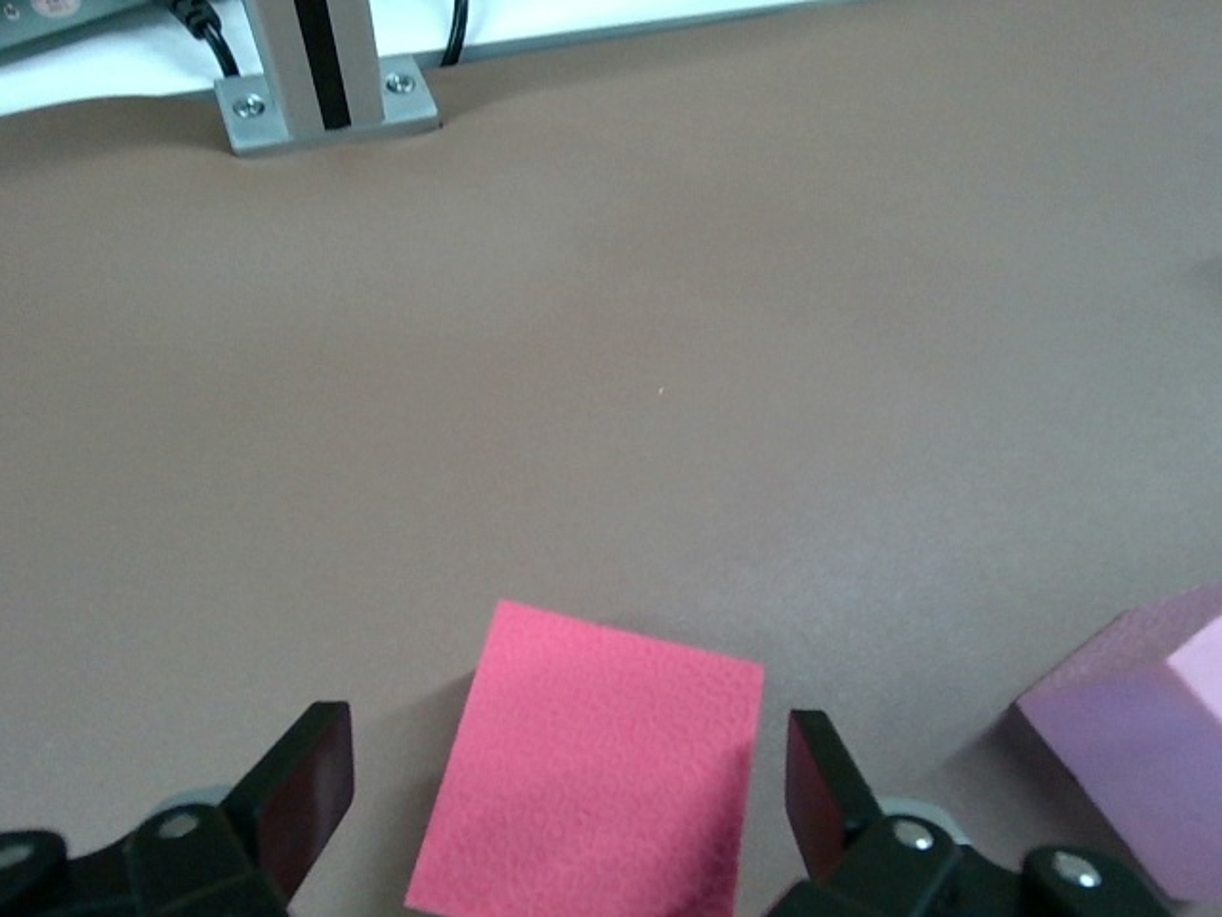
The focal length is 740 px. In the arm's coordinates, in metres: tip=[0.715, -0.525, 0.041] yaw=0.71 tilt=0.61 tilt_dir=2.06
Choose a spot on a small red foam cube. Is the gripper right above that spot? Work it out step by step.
Small red foam cube: at (590, 795)
Spot straight below the gripper: (570, 746)
Gap right in the image ≈ 0.002 m
Gap up in the image ≈ -0.011 m
Image right, in the arm's axes = (cos(yaw), sin(yaw)) = (cos(0.71), sin(0.71)) = (0.758, 0.652)
Image up, in the arm's axes = (-sin(yaw), cos(yaw)) = (-0.652, 0.758)
Move = gap right × image right + gap up × image up = 0.002 × (0.758, 0.652) + (-0.011) × (-0.652, 0.758) = (0.009, -0.007) m
New position = tip + move = (0.715, -0.525) + (0.009, -0.007) = (0.724, -0.532) m
Distance to move = √(0.009² + (-0.007)²) = 0.011 m
Lined up (within 0.02 m)? 0.011 < 0.02, so yes
